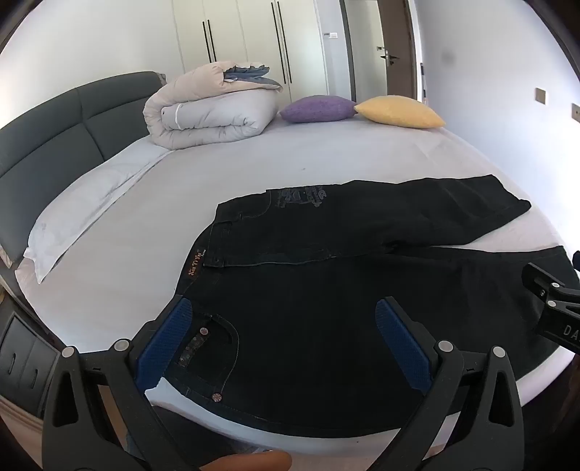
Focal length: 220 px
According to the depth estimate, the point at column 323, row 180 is 0.594 m from the camera.
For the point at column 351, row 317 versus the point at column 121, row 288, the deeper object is the point at column 121, row 288.
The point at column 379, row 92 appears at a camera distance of 2.407 m.
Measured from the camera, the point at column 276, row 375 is 0.225 m away.
